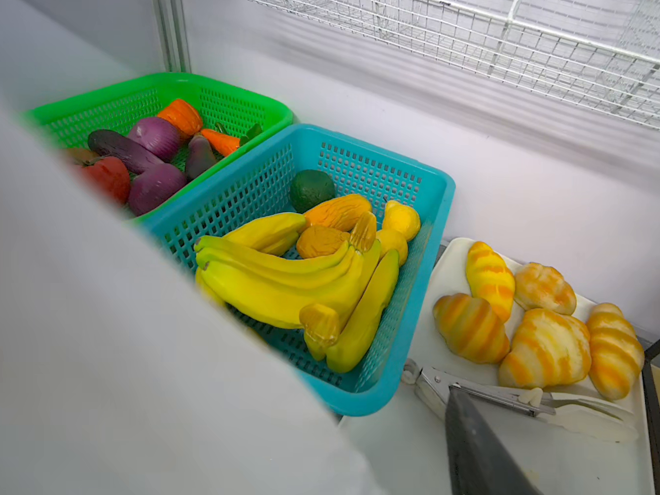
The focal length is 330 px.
**From this vantage point, how far off is the point at (x=64, y=148)? Reply in plain English.**
0.496m, roughly.

**So how far away from us is the point at (x=210, y=208) in this picture? Reply in plain English.**
The point at (x=210, y=208) sits about 0.392m away.

**Estimate the camera's range to the teal basket at (x=430, y=193). Reply in plain English.**
Its depth is about 0.468m.

**The point at (x=463, y=127) farther than the point at (x=617, y=416) by? Reply in plain English.**
0.118m, approximately.

